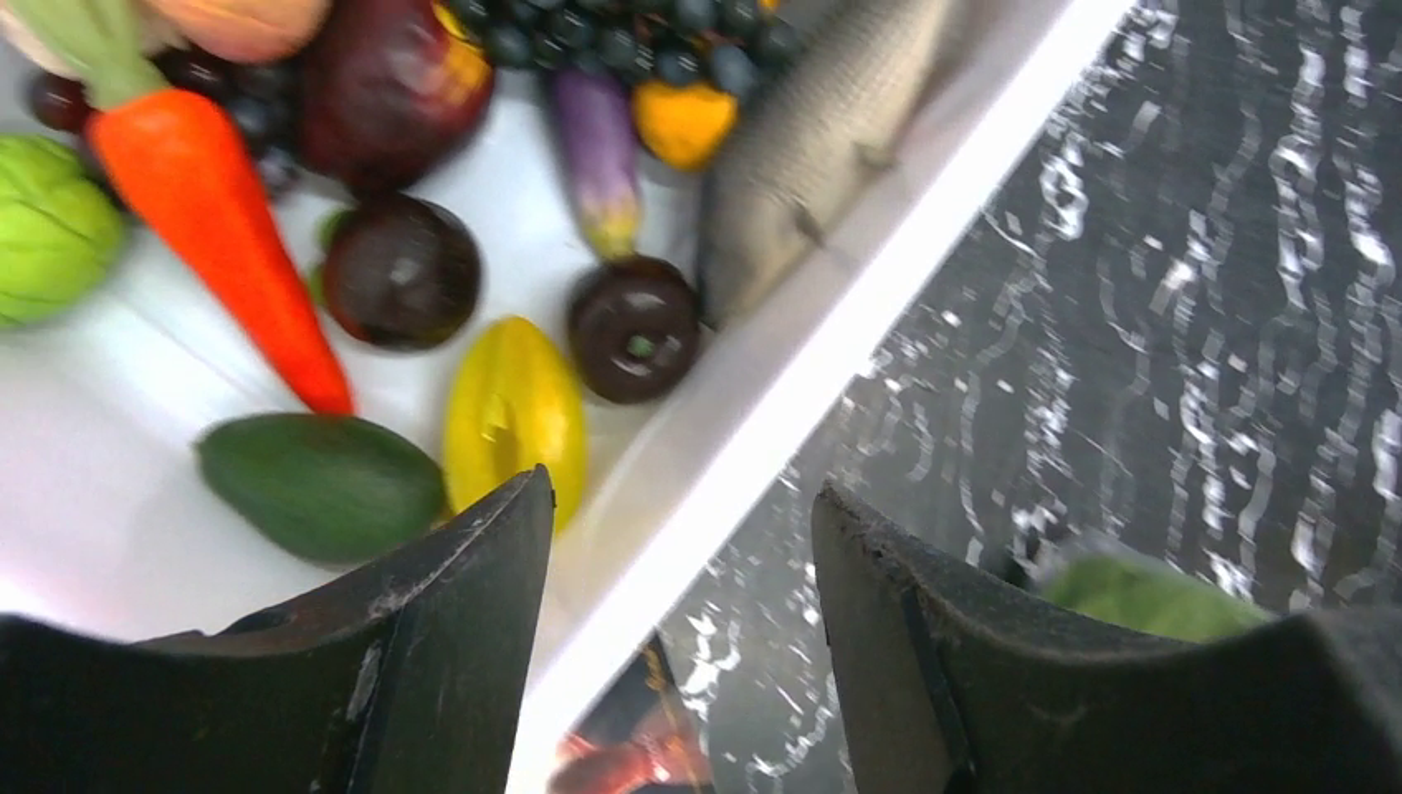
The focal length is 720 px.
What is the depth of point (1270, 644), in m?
0.03
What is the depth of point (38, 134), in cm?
25.6
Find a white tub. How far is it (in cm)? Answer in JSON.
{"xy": [133, 563], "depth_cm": 22.1}
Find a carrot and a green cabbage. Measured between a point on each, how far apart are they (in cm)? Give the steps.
Carrot: pixel (162, 136), depth ~ 22.9 cm
Green cabbage: pixel (60, 222), depth ~ 24.7 cm
Difference across the image ~ 5.5 cm
Depth difference = 24.7 - 22.9 = 1.8 cm
Distance = sqrt(difference across the image**2 + depth difference**2) = sqrt(5.5**2 + 1.8**2) = 5.8 cm
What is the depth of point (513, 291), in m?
0.32
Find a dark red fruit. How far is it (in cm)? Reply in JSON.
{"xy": [60, 108], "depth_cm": 24.7}
